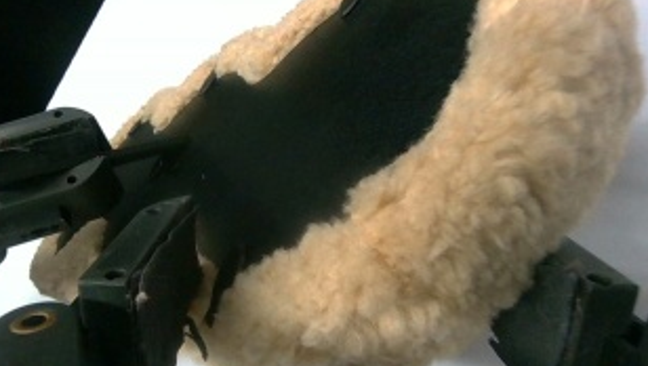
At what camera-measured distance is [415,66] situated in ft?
0.301

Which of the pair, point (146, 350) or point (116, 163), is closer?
point (146, 350)

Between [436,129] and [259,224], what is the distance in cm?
4.3

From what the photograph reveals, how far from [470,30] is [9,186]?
145mm

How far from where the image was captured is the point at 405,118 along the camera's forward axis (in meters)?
0.088

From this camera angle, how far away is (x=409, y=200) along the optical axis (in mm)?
77

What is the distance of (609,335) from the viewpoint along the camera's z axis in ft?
0.226

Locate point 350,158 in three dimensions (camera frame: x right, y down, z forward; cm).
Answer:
(0.5, -0.5, 9.2)

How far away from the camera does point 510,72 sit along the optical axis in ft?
0.244

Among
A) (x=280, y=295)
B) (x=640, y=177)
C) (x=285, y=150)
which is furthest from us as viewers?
(x=640, y=177)

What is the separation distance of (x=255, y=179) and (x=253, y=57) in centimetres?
6.1

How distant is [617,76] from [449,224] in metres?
0.033

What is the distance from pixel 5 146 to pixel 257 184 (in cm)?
9.5

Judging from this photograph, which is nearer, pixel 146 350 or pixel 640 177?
pixel 146 350

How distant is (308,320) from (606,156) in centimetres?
5.4

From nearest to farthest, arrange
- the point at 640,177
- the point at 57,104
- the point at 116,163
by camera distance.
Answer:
the point at 640,177, the point at 116,163, the point at 57,104

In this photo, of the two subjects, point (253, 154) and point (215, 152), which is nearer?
point (253, 154)

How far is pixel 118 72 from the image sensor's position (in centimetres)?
40.0

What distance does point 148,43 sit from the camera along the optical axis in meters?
0.387

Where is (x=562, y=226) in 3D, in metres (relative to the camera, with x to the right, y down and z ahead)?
(0.037, 0.007, 0.074)

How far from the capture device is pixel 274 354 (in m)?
0.082

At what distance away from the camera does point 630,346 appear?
0.068 metres

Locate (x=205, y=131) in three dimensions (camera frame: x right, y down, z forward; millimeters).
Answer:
(-43, -18, 163)
